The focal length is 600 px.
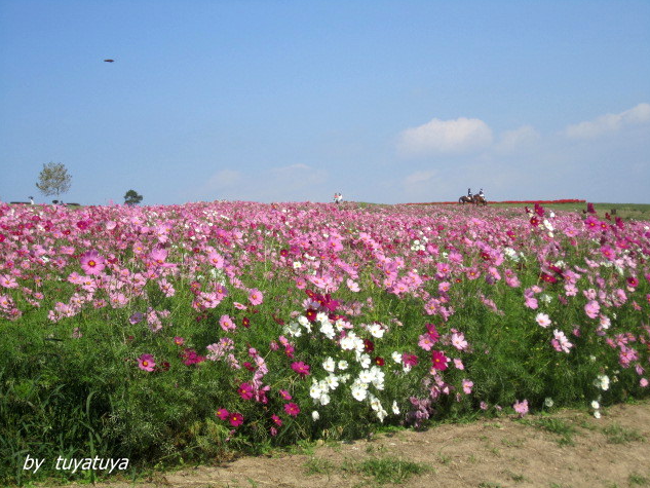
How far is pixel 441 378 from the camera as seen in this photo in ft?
14.5

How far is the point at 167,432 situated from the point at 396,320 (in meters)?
2.08

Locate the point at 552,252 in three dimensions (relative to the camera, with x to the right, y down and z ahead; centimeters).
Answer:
(264, 10, 699)

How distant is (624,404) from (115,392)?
14.4ft

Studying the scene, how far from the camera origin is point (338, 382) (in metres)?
4.09

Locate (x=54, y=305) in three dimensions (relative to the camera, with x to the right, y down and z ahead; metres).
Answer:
(-2.03, 0.46, 4.54)

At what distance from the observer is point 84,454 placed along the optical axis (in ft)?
11.0

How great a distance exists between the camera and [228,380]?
3778 mm

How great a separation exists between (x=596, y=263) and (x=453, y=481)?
11.4 ft

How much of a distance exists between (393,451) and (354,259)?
108 inches

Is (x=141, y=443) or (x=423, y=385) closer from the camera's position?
(x=141, y=443)

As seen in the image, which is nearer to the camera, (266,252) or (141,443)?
(141,443)

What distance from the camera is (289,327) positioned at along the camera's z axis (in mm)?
4110

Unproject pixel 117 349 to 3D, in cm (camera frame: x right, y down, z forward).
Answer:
(-121, 62, 354)

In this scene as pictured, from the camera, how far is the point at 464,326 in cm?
498

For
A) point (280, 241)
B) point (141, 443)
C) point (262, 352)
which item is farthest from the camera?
point (280, 241)

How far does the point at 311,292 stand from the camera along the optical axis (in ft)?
13.6

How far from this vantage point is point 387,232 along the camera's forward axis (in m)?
8.73

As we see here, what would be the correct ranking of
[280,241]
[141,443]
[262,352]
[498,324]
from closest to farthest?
[141,443]
[262,352]
[498,324]
[280,241]

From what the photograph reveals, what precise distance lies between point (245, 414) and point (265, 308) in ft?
3.03

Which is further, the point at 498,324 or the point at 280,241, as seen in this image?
the point at 280,241

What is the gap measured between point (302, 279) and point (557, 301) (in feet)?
8.81

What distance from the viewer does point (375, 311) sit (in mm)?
5062
